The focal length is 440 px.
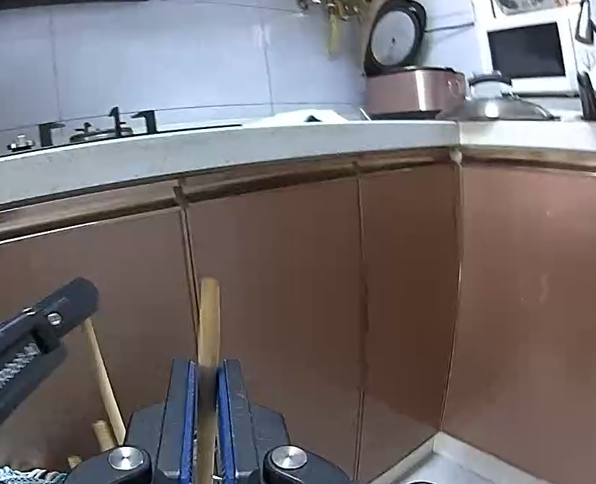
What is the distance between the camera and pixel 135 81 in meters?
0.963

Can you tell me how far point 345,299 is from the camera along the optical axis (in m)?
0.681

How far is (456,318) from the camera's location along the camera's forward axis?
92.3cm

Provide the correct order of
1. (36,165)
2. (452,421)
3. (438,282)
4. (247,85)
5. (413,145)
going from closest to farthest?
(36,165), (413,145), (438,282), (452,421), (247,85)

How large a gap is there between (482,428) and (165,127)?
3.454 feet

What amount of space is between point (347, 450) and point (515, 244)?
1.650 ft

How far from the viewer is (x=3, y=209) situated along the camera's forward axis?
353 mm

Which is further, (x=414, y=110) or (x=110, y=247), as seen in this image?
(x=414, y=110)

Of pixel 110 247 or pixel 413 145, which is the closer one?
pixel 110 247

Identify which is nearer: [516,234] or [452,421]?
[516,234]

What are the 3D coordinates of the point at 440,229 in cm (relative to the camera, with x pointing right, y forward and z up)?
(28.1, 83.3, 2.5)

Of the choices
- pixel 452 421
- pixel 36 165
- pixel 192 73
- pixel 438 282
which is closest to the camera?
pixel 36 165

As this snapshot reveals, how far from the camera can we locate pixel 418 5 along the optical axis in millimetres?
1261

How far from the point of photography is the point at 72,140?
26.44 inches

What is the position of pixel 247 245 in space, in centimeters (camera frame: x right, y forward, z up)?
(-6.3, 54.7, -0.4)

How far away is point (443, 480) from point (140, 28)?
4.381 feet

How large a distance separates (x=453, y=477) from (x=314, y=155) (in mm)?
852

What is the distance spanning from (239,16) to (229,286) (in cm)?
90.6

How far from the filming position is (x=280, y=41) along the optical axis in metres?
1.217

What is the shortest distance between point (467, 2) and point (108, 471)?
62.32 inches

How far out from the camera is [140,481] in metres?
0.067

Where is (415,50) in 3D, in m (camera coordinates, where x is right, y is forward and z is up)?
(0.425, 1.370, 0.645)

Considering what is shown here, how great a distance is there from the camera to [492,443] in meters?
0.875
